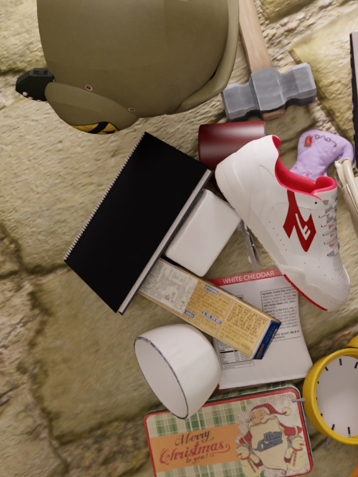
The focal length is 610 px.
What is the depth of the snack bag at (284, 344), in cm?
78.6
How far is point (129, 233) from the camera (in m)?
0.77
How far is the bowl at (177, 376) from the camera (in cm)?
75.1
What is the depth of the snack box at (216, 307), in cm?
76.2
